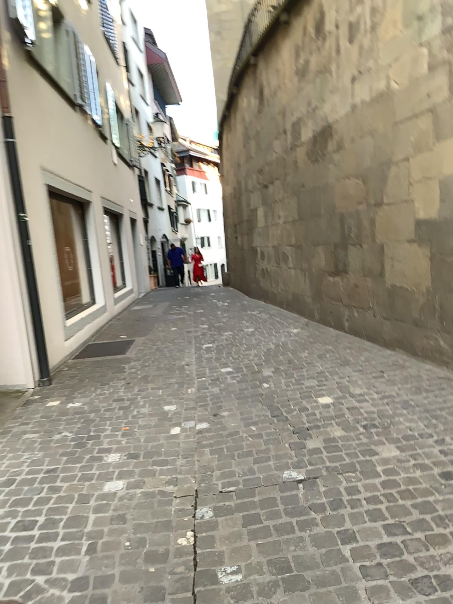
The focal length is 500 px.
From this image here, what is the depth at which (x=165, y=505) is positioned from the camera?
7.91ft

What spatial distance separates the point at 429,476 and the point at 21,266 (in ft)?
12.6

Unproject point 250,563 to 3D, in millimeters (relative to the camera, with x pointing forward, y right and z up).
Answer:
(1925, 94, -1027)

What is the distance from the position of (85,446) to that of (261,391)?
1352 mm

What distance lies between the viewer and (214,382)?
4.24m

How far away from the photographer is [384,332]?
461 centimetres

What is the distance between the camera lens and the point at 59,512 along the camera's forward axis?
2.41 meters

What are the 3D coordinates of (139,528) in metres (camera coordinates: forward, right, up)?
(2.24, -0.38, -1.04)

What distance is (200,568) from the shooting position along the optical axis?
6.36ft

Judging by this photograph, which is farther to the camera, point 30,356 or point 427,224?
point 30,356

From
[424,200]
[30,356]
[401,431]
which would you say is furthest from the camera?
[30,356]

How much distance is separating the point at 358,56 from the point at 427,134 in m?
1.41

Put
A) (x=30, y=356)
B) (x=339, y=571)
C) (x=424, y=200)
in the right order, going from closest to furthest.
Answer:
1. (x=339, y=571)
2. (x=424, y=200)
3. (x=30, y=356)

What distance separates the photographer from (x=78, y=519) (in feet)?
7.69

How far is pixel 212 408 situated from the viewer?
143 inches

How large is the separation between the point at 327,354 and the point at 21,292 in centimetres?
285

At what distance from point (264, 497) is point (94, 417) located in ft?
5.63

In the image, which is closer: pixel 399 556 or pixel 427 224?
pixel 399 556

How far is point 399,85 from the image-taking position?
410 cm

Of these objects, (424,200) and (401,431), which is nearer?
(401,431)

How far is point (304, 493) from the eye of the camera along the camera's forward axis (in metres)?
2.34

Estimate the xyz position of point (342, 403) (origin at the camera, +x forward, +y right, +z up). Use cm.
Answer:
(334, 77, -72)

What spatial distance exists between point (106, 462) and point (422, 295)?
2717mm
